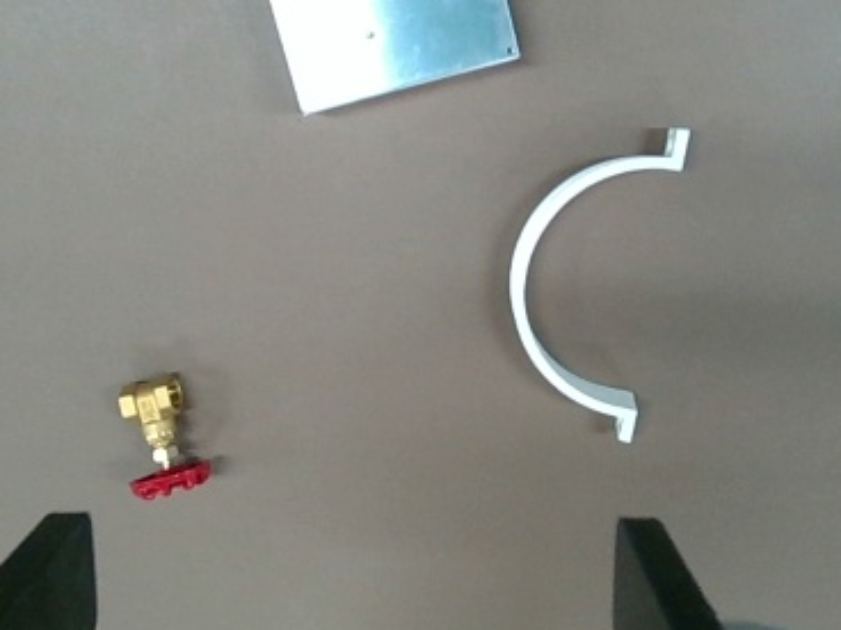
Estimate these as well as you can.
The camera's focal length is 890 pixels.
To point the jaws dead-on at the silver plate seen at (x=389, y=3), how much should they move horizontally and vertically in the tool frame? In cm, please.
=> left 0.2, up 16.2
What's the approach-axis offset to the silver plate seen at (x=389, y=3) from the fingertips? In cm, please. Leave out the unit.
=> 35.5
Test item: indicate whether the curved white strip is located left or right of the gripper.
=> right
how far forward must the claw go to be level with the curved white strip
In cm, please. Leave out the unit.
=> 38.8
